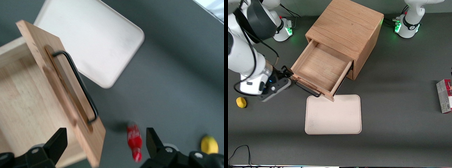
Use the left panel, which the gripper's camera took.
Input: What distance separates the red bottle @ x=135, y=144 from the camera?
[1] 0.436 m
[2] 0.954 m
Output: 1
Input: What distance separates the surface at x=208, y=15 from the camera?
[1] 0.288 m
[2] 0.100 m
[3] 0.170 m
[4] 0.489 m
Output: 4
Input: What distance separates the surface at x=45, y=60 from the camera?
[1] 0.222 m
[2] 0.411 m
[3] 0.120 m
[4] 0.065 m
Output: 1
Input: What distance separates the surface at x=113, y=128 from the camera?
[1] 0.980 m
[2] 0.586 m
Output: 2
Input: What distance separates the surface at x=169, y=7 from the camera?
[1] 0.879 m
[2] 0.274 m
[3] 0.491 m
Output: 3
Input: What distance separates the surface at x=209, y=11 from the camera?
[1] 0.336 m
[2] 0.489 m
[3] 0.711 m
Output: 2
